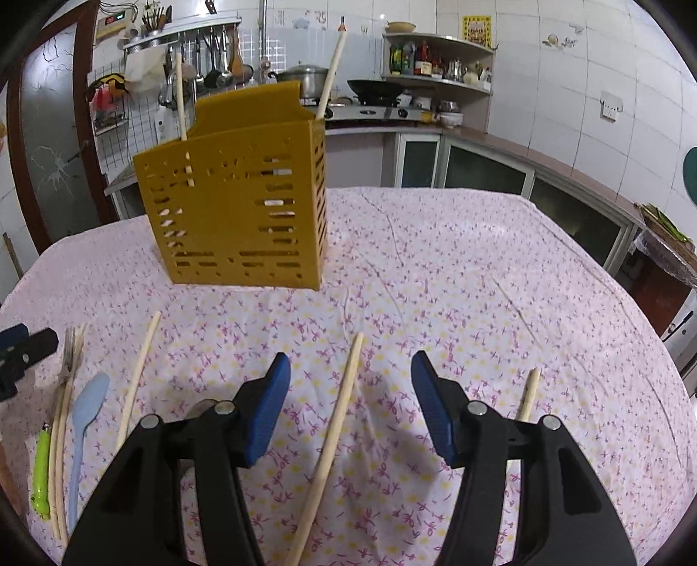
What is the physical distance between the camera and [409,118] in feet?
3.634

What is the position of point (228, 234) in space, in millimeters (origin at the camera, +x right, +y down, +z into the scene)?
(-93, -40, 189)

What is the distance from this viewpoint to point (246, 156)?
0.152 metres

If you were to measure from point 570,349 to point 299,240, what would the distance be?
0.767 feet

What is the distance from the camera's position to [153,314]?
18.8 cm

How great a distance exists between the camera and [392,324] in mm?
189

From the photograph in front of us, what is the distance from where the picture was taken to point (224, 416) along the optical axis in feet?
0.228

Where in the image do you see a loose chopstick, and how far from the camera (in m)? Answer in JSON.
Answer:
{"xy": [336, 431], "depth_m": 0.128}

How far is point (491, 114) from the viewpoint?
1.345 m

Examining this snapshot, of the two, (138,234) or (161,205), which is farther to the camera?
(138,234)

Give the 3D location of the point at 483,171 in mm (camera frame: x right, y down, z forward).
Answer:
(660, -566, 1118)

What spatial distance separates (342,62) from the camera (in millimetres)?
1202

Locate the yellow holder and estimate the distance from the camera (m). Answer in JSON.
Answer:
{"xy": [235, 209], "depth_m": 0.176}

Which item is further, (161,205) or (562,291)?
(562,291)

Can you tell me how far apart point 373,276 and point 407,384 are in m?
0.104

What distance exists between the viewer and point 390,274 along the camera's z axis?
231 mm

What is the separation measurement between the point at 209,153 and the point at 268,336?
13.4cm

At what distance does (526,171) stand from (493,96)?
869 millimetres

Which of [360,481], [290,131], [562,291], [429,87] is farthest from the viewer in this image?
[429,87]
